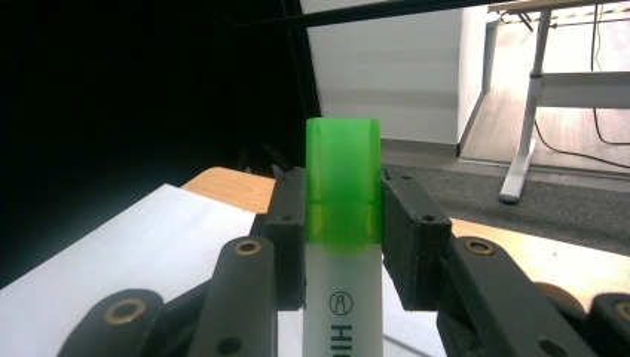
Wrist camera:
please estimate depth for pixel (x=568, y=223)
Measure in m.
1.098 m.
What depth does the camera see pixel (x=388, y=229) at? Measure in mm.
88 mm.
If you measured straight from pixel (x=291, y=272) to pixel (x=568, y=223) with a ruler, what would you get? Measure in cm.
135.3 cm.
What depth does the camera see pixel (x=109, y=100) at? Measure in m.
0.904 m.
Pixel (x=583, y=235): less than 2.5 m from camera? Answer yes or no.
Yes.
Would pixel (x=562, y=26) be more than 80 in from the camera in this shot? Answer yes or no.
Yes.
